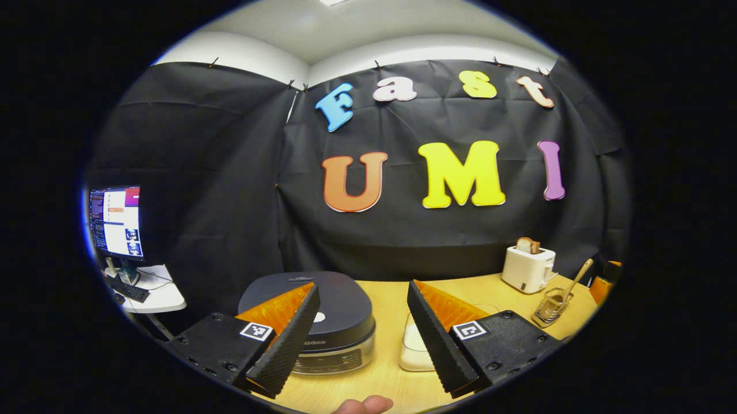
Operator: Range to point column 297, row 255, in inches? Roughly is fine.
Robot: roughly 34 inches
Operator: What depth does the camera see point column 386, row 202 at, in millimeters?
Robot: roughly 747 millimeters
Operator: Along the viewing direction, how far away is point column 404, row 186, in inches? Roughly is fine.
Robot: roughly 29 inches
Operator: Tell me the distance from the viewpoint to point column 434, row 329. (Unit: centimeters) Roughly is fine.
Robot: roughly 8 centimeters
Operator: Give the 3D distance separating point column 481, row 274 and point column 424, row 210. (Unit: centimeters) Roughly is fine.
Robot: roughly 41 centimeters
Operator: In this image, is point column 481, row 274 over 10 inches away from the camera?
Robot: yes
